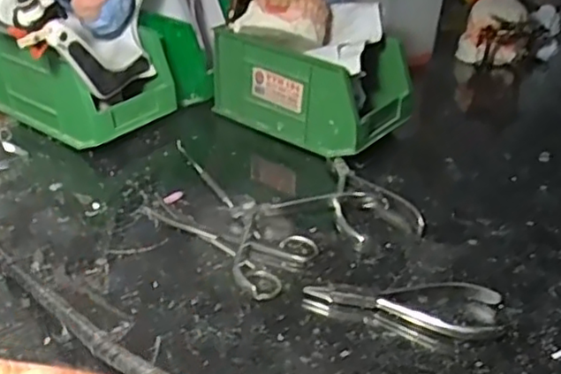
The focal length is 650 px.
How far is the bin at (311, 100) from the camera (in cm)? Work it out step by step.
Edges: (214, 88), (412, 99)
Physical size across the line of sight ≈ 19.2 cm
Size in pixels = √((412 − 214)² + (99 − 88)²) = 198 px
Depth = focal length × physical size / size in pixels = 650 × 19.2 / 198 = 63.0 cm
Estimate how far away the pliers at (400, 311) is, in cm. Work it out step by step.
Edges: (304, 294), (501, 296)
Physical size across the line of sight ≈ 13.1 cm
Size in pixels = √((501 − 304)² + (296 − 294)²) = 197 px
Depth = focal length × physical size / size in pixels = 650 × 13.1 / 197 = 43.2 cm
